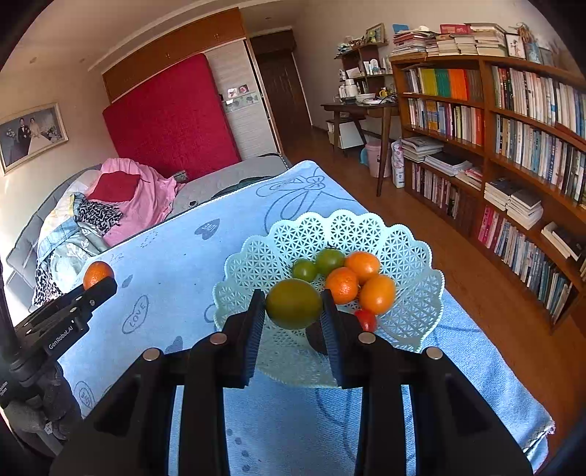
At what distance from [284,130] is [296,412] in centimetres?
555.1

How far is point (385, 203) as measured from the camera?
1645mm

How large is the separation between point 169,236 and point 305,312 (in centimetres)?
48.7

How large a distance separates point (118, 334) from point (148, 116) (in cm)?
326.4

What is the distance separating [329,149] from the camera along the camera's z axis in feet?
10.14

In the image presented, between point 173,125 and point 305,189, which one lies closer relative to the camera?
point 305,189

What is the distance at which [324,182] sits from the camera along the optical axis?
1.547 ft

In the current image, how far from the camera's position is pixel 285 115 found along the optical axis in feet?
15.55

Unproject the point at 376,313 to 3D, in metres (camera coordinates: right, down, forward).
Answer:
(0.082, 0.070, 0.195)

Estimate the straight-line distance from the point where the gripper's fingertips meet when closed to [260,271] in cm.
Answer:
13.8

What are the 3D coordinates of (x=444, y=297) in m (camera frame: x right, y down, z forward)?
(0.168, 0.062, 0.198)

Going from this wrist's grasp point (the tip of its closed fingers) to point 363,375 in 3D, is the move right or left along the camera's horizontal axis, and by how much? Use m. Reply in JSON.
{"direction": "right", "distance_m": 0.023}

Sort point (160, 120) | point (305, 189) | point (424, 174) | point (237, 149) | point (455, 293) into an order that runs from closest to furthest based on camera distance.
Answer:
point (305, 189)
point (455, 293)
point (424, 174)
point (160, 120)
point (237, 149)

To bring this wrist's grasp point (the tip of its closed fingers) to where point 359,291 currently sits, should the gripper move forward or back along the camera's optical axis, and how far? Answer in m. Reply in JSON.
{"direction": "forward", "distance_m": 0.085}

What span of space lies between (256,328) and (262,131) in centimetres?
346.0

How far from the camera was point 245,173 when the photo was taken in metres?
1.84

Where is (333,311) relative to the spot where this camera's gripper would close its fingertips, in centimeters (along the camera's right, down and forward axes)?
(1.8, -0.5, -3.3)

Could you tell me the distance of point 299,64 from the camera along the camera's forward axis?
3.88 metres

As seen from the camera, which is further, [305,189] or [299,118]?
[299,118]

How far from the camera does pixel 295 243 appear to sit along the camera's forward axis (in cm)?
28.8

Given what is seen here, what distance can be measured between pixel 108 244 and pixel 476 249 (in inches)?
84.00

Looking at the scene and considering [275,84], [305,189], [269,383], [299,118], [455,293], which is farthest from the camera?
[299,118]

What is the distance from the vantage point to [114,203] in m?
1.29

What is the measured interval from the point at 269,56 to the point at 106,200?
4.82 metres

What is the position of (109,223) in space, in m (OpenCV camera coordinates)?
(-1.105, -0.103, 1.048)

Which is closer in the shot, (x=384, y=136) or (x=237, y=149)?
(x=384, y=136)

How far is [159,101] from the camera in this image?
226.5 cm
